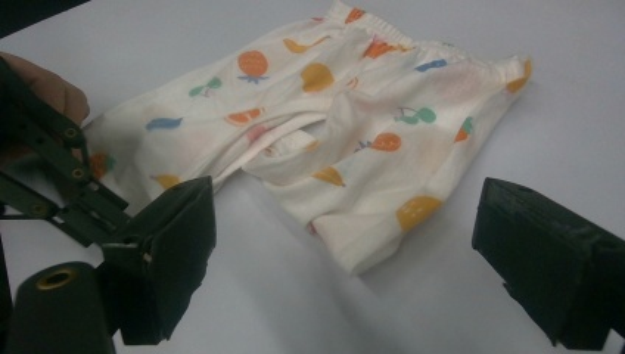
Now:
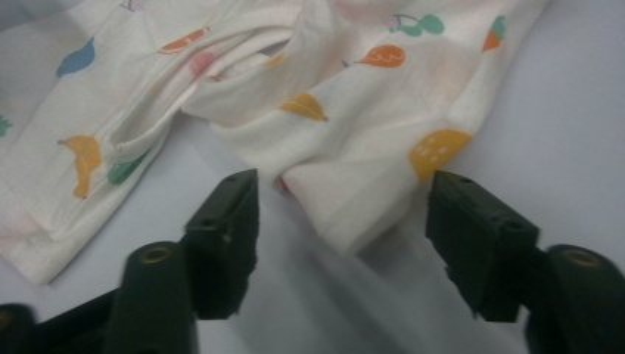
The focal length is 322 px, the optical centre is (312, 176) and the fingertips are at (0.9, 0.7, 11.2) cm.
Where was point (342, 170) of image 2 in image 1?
[352, 220]
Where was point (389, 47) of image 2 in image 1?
[390, 136]
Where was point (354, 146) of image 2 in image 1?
[363, 204]
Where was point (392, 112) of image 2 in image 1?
[391, 181]
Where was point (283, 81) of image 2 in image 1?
[316, 158]
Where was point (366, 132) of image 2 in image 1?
[372, 194]
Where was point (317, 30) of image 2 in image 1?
[341, 123]
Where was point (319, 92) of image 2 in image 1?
[340, 166]
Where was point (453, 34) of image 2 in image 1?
[441, 123]
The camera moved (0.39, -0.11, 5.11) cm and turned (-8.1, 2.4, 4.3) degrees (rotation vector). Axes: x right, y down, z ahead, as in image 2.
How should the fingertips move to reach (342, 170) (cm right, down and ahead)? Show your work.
Match in image 1: (352, 220)
Lens distortion: small
Corrected for the turn = (352, 220) rotated by (8.1, -2.4, -4.3) degrees = (340, 172)
Disparity in x = 340 - 342 = -2 px, too small to triangulate
Depth by eye ~ 9.6 cm
Right of the camera = (x - centre x) * depth / focal length = (342 - 312) * 9.6 / 322 = 0.9 cm
Down from the camera = (y - centre y) * depth / focal length = (170 - 176) * 9.6 / 322 = -0.2 cm
Offset = (right, down, depth) - fingertips = (0.9, -0.2, 9.6) - (0.9, 0.7, 11.2) = (0.0, -0.9, -1.6) cm
Would the fingertips close on that exact spot? maybe
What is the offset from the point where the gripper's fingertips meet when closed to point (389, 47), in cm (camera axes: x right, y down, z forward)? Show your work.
Match in image 1: (390, 136)
Lens distortion: small
Corrected for the turn = (390, 136) rotated by (8.1, -2.4, -4.3) degrees = (373, 84)
Disparity in y = 84 - 47 = 37 px
Pixels from centre = 84 - 176 = -92 px
Depth = (focal length * move down - pixels from centre * move ahead) / disparity = (322 * (-0.11) - (-92) * 5.11) / 37 = (-35.42 - (-470.12)) / 37 = 434.7 / 37 = 11.7 cm
Right of the camera = (x - centre x) * depth / focal length = (389 - 312) * 11.7 / 322 = 2.8 cm
Down from the camera = (y - centre y) * depth / focal length = (47 - 176) * 11.7 / 322 = -4.7 cm
Offset = (right, down, depth) - fingertips = (2.8, -4.7, 11.7) - (0.9, 0.7, 11.2) = (1.9, -5.4, 0.5) cm
Would the fingertips close on that exact spot? no
